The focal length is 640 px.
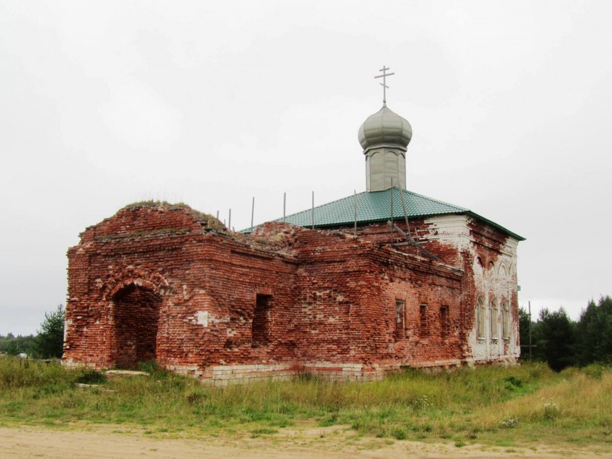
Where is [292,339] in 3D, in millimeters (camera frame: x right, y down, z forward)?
(-316, 2603, 15164)

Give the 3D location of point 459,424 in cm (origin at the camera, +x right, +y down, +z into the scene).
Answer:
(225, 286, 935)

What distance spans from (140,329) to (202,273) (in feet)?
9.82

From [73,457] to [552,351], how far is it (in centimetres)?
3107

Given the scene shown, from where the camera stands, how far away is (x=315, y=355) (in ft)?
49.0

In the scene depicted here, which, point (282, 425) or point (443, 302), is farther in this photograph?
point (443, 302)

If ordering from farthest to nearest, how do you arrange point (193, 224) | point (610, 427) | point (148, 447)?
point (193, 224)
point (610, 427)
point (148, 447)

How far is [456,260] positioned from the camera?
66.3 feet

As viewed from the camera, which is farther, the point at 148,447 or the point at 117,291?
the point at 117,291

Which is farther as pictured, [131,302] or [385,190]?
[385,190]

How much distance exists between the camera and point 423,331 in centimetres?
1705

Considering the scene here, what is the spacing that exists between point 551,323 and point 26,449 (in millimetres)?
31199

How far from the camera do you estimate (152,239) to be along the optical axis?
13617 millimetres

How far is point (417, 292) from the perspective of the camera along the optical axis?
16.7 metres

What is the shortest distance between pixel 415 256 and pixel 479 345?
19.8 feet

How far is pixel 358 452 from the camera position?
25.0 feet

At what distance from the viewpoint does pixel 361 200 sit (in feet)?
78.5

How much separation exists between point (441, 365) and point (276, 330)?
5482 millimetres

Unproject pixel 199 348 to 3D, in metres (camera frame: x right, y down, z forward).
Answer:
(-2.08, 2.34, 12.55)

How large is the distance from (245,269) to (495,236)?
12.4 meters

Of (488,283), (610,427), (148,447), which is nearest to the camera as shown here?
(148,447)

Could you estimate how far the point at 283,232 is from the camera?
16.0 m

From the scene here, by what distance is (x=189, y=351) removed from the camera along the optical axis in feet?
41.2
